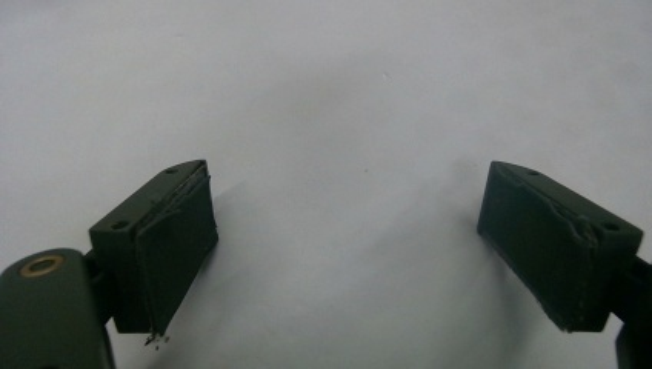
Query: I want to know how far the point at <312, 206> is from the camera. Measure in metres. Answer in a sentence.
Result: Looking through the camera, the point at <312, 206> is about 0.104 m away.
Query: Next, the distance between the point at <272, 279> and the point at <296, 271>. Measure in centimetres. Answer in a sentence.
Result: The actual distance between the point at <272, 279> and the point at <296, 271> is close to 0.7 cm.
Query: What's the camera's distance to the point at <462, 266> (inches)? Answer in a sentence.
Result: The camera sees the point at <462, 266> at a depth of 3.8 in.
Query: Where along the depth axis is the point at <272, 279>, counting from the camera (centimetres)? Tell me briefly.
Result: The point at <272, 279> sits 9.4 cm from the camera.
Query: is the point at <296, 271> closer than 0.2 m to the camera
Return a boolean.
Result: true
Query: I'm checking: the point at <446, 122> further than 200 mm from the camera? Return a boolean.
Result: false
